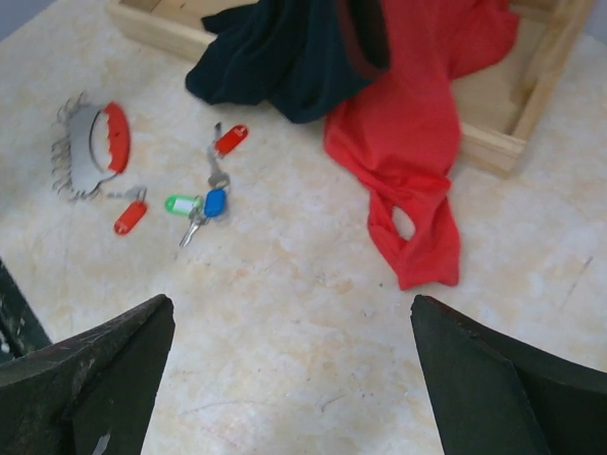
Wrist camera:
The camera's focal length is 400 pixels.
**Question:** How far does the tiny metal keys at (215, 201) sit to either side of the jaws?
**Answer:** 9.9 centimeters left

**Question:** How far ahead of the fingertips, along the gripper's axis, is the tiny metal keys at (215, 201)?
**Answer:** 25.7 centimeters

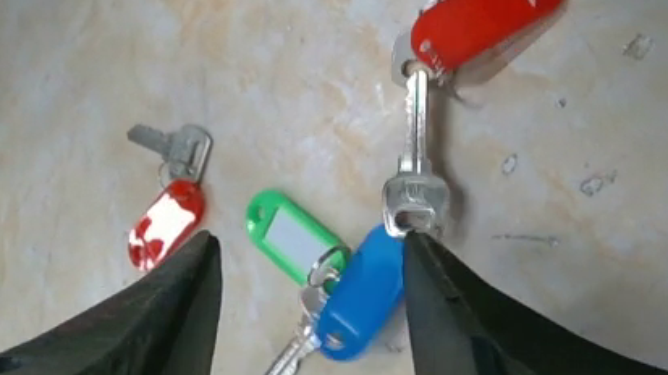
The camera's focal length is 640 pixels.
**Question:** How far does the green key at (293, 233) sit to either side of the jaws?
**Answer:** 1.0 centimeters left

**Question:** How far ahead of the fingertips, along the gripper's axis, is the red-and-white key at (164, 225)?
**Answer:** 6.7 centimeters

